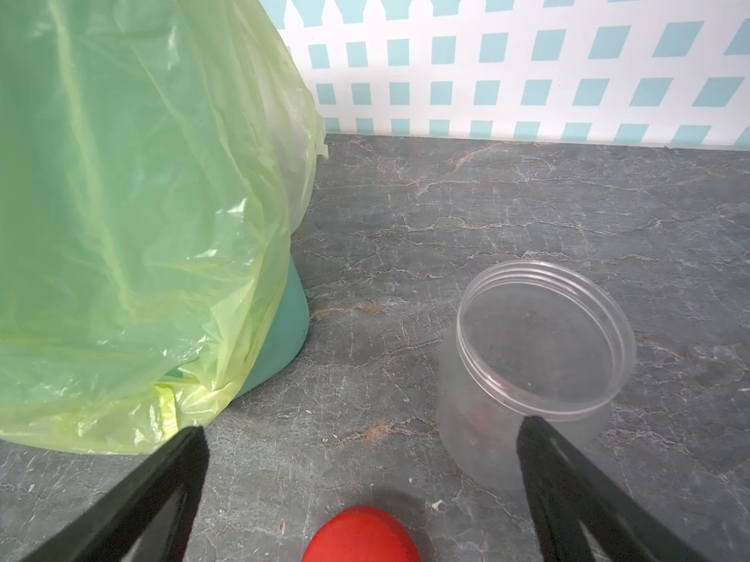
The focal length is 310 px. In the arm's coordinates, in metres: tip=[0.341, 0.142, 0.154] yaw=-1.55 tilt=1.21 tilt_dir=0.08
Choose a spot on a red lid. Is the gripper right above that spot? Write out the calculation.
Red lid: at (363, 535)
Spot straight below the gripper: (388, 515)
Offset right in the image ≈ -0.013 m
Offset up in the image ≈ -0.009 m
Image right, in the arm's axes = (cos(yaw), sin(yaw)) = (cos(-1.55), sin(-1.55)) = (0.021, -1.000)
Image up, in the arm's axes = (-sin(yaw), cos(yaw)) = (1.000, 0.021)
Move = offset right × image right + offset up × image up = -0.013 × (0.021, -1.000) + (-0.009) × (1.000, 0.021) = (-0.009, 0.013) m
Target = tip + move = (0.341, 0.142) + (-0.009, 0.013) = (0.332, 0.155) m
Distance to move = √((-0.009)² + 0.013²) = 0.016 m
Lined up (within 0.02 m)? 0.016 < 0.02, so yes
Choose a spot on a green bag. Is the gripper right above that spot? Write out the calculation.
Green bag: at (120, 133)
Spot straight below the gripper: (388, 515)
Offset right in the image ≈ -0.068 m
Offset up in the image ≈ 0.072 m
Image right, in the arm's axes = (cos(yaw), sin(yaw)) = (cos(-1.55), sin(-1.55)) = (0.021, -1.000)
Image up, in the arm's axes = (-sin(yaw), cos(yaw)) = (1.000, 0.021)
Move = offset right × image right + offset up × image up = -0.068 × (0.021, -1.000) + 0.072 × (1.000, 0.021) = (0.071, 0.070) m
Target = tip + move = (0.341, 0.142) + (0.071, 0.070) = (0.412, 0.212) m
Distance to move = √(0.071² + 0.070²) = 0.100 m
Lined up (within 0.02 m)? 0.100 ≥ 0.02, so no
